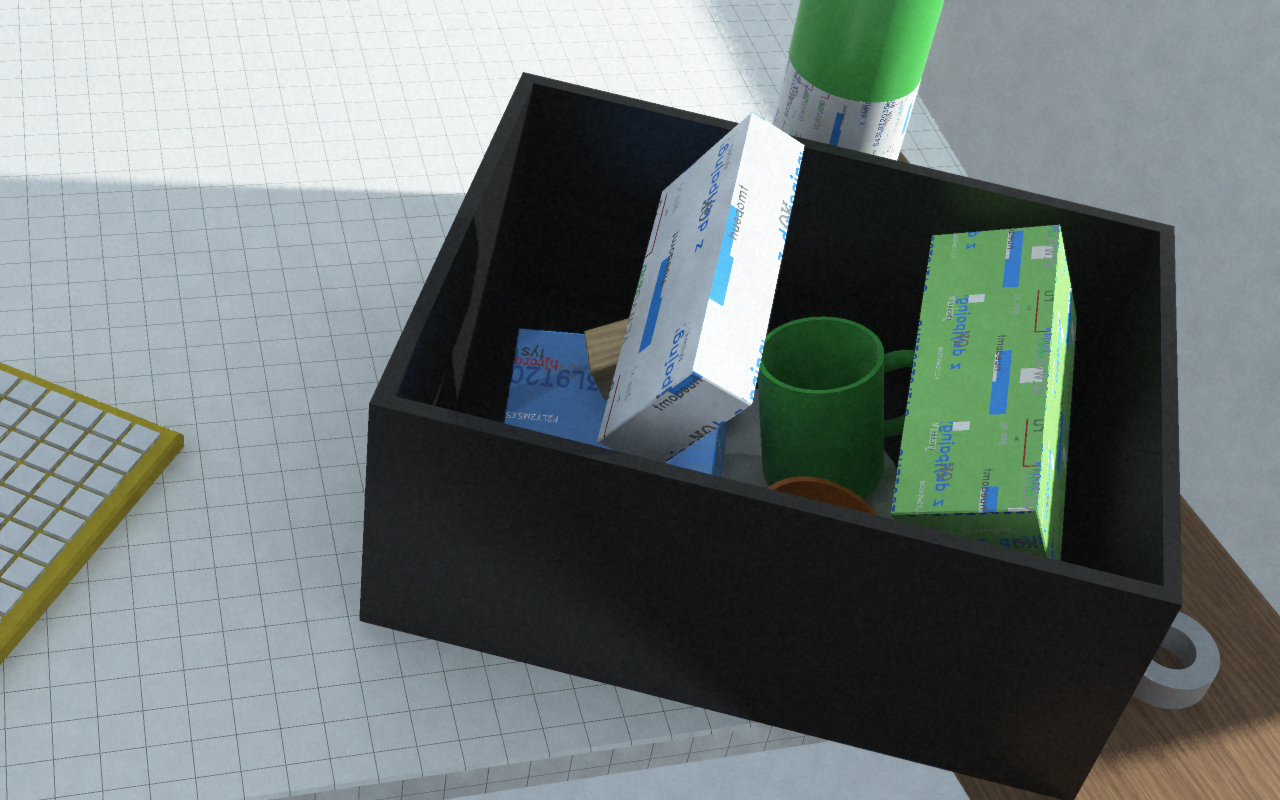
I want to know how far the mug at <830, 418> is from the camera.
99.8 centimeters
Which of these two is further from the camera: the box at <991, 391>, the spot at pixel <467, 42>?
the spot at pixel <467, 42>
How far away from the viewer does the spot at pixel <935, 781> sit?
211.7 centimeters
distance camera the spot at pixel <131, 715>
92.4 centimeters
Depth estimate for the spot at pixel <529, 176>, please.
112.3 centimeters
